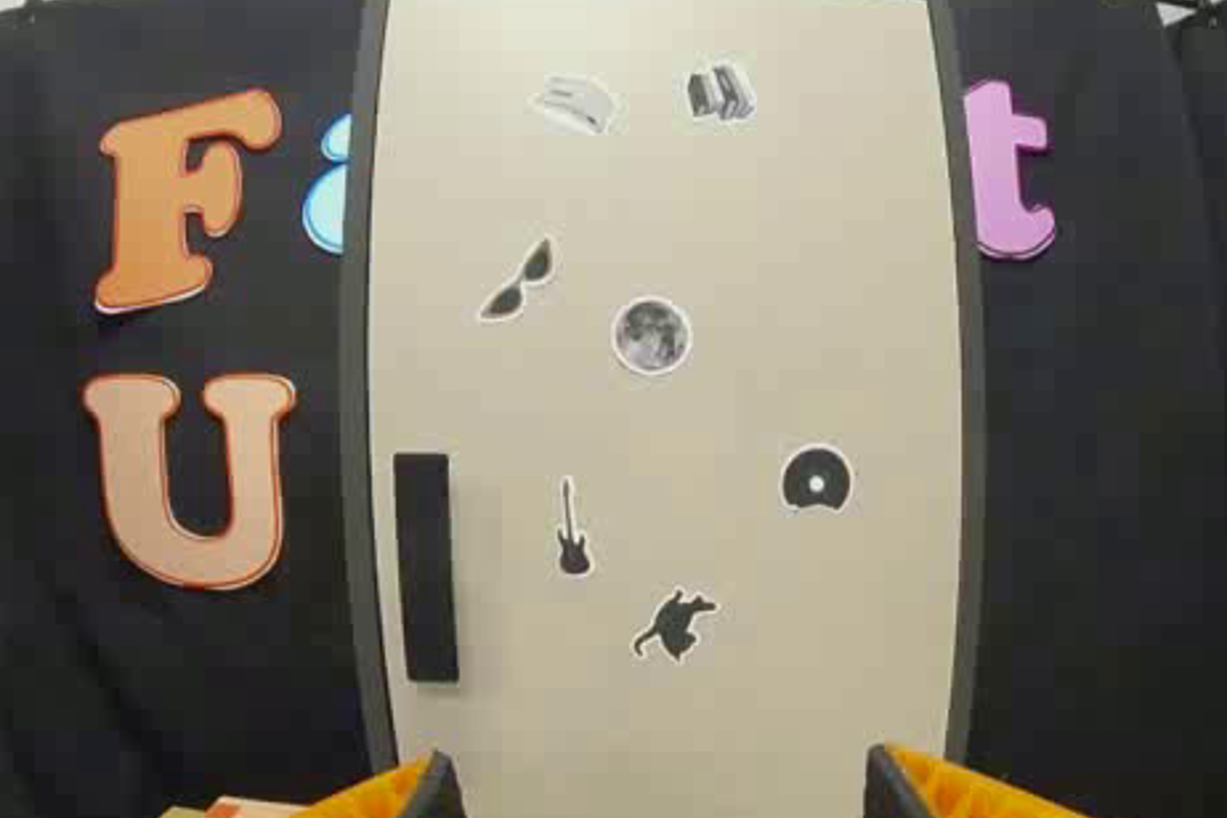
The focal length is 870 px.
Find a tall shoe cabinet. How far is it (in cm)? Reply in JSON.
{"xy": [670, 476], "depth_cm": 46.5}
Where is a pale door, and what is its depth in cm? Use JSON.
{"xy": [763, 742], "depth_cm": 47.5}
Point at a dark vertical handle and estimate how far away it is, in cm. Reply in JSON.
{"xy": [426, 567], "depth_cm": 44.6}
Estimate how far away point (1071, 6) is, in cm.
111.4
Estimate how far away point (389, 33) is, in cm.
44.4
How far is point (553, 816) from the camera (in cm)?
46.5
